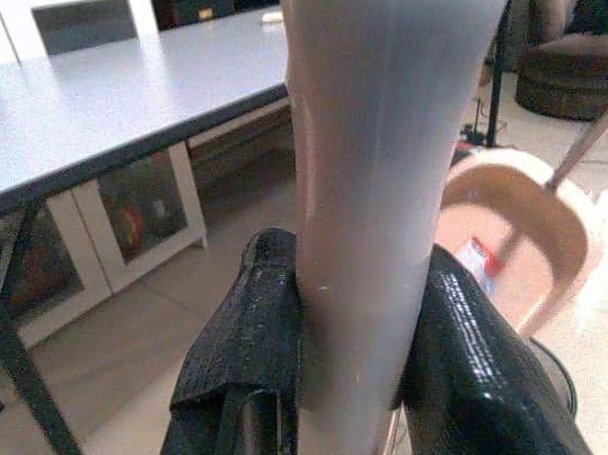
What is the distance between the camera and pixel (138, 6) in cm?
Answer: roughly 109.9 cm
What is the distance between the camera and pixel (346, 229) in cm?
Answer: roughly 6.3 cm
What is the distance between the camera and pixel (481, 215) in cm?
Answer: roughly 69.0 cm
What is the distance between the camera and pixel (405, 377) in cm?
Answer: roughly 8.2 cm
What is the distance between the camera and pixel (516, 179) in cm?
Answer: roughly 64.1 cm
